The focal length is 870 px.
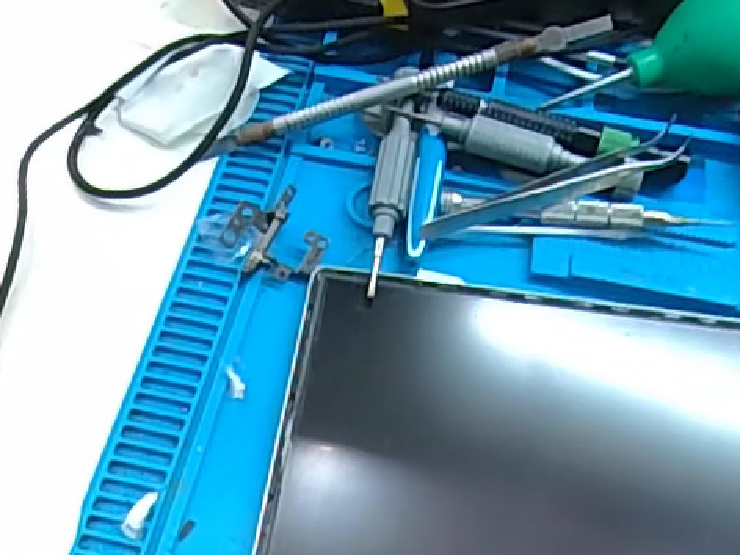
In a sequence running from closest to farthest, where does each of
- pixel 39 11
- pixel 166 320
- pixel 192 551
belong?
pixel 192 551
pixel 166 320
pixel 39 11

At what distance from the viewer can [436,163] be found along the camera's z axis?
361 millimetres

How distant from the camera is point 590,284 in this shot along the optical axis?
33.9cm

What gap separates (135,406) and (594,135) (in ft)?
0.700

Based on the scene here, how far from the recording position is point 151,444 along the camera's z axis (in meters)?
0.308

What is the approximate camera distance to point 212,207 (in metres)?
0.360

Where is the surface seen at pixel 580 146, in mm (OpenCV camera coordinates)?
(88, -55, 364)

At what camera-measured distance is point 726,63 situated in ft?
1.203

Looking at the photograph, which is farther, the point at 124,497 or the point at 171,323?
the point at 171,323

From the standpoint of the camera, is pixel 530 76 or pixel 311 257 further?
pixel 530 76

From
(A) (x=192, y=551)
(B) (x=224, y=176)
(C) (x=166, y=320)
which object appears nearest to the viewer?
(A) (x=192, y=551)

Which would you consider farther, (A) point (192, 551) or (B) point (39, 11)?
(B) point (39, 11)

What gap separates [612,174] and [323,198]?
0.118m

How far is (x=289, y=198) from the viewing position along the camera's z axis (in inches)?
14.01

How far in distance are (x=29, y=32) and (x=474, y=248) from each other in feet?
4.871

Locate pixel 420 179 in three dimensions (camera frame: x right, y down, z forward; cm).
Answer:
(2.1, -4.0, 35.6)

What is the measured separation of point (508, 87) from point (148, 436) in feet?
0.717

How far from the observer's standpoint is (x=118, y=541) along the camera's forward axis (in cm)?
28.8

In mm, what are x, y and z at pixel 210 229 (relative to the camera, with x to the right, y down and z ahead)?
(-65, -19, 354)

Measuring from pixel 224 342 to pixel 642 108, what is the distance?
220 mm

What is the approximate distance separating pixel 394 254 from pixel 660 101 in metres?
0.152

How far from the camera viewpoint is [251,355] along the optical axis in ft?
1.067

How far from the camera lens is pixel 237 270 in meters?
0.343
